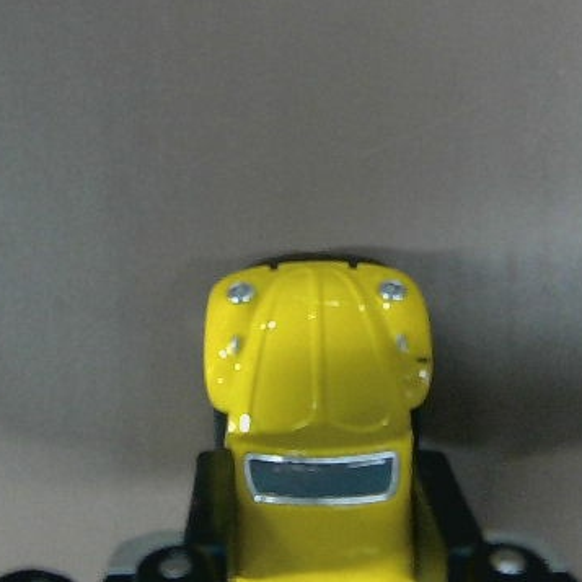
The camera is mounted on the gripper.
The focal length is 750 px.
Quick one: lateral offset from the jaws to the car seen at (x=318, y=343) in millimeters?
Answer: left 3 millimeters
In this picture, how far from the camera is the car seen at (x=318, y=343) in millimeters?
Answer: approx. 150 millimeters
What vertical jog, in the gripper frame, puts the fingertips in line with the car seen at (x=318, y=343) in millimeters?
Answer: up 34 millimeters
